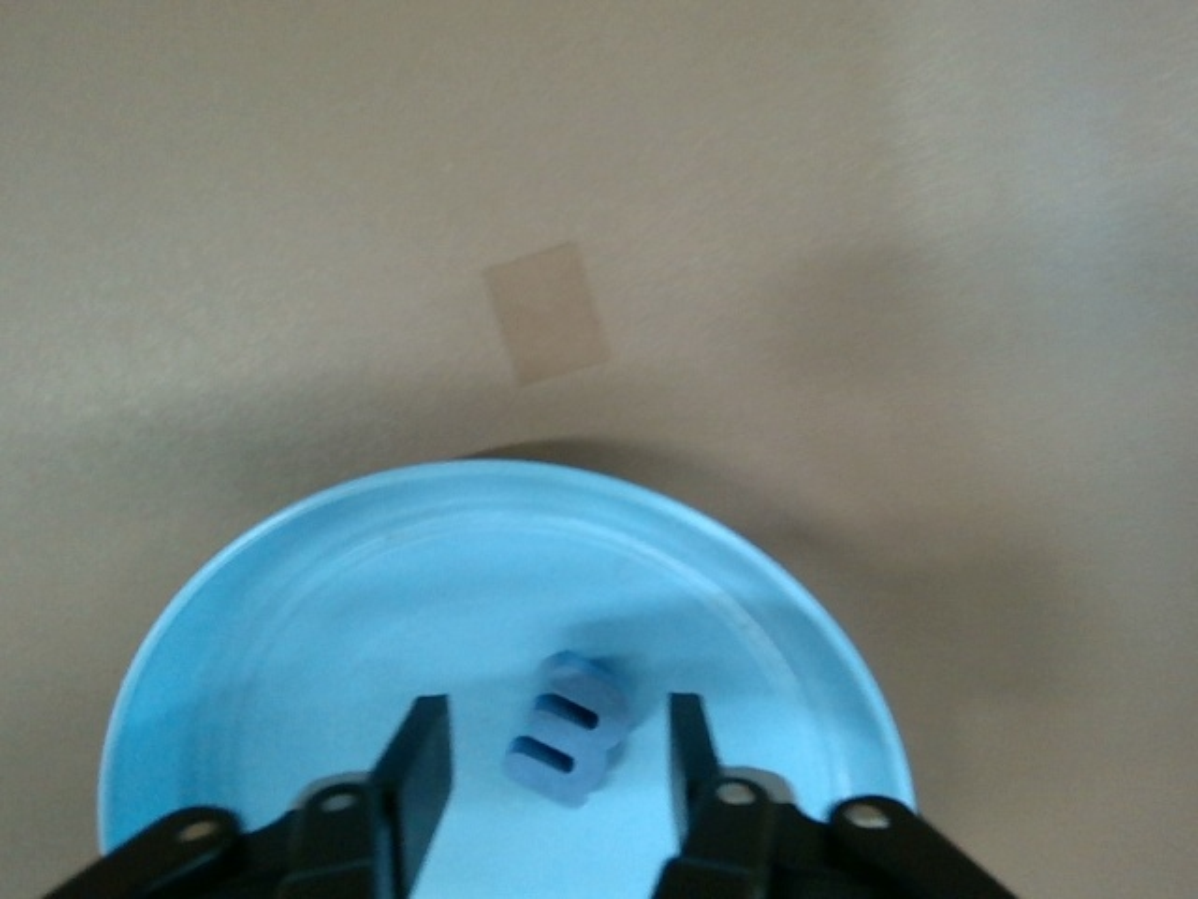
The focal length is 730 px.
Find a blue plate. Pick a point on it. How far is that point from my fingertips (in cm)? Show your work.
Where the fingertips would meet: pixel (559, 732), depth ≈ 16.4 cm
Blue plate: pixel (401, 585), depth ≈ 18.4 cm
Ahead = object depth - fingertip depth = 18.4 - 16.4 = 2.0 cm
Right of the fingertips ≈ -4.1 cm
Down from the fingertips ≈ -3.0 cm
Distance = sqrt(ahead^2 + right^2 + down^2) = sqrt(2.0^2 + (-4.1)^2 + (-3.0)^2) = 5.5 cm
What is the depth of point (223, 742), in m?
0.188
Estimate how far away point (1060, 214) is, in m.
0.168
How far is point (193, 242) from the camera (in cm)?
17.9
